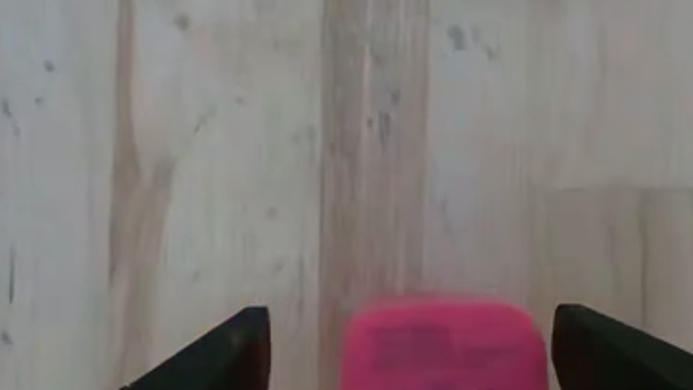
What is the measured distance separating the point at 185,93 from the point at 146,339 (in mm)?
56

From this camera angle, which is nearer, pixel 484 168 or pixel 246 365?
pixel 246 365

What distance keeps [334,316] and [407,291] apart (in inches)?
0.67

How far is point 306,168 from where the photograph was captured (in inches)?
5.50

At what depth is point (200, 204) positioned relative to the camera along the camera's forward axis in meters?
0.139

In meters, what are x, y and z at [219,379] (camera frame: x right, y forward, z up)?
(-0.016, 0.077, -0.023)

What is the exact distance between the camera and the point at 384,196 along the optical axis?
139mm

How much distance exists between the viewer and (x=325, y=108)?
141 millimetres

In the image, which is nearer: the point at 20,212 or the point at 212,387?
the point at 212,387

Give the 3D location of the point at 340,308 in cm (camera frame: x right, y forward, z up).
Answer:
(-0.1, 13.6, -2.5)

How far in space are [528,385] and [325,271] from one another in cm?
5.4

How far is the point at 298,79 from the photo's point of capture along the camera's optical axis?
14.2 cm

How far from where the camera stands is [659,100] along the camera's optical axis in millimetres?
140

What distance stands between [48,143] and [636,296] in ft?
0.448

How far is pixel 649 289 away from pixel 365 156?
70 millimetres

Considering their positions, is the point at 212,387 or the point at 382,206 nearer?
the point at 212,387

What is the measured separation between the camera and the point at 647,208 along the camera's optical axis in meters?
0.138

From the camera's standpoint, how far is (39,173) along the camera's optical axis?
14.1cm

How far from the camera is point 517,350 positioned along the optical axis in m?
0.099

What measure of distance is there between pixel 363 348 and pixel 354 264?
3.8 centimetres

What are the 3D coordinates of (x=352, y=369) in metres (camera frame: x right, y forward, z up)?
(0.001, 0.101, -0.029)
